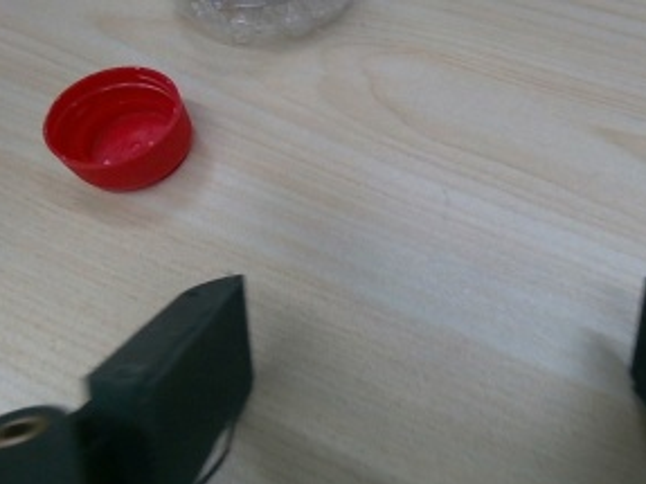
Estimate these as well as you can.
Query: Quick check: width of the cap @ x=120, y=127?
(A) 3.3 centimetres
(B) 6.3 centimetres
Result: (A) 3.3 centimetres
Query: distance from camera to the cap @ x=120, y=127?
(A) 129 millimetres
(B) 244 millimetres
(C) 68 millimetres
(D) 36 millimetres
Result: (A) 129 millimetres
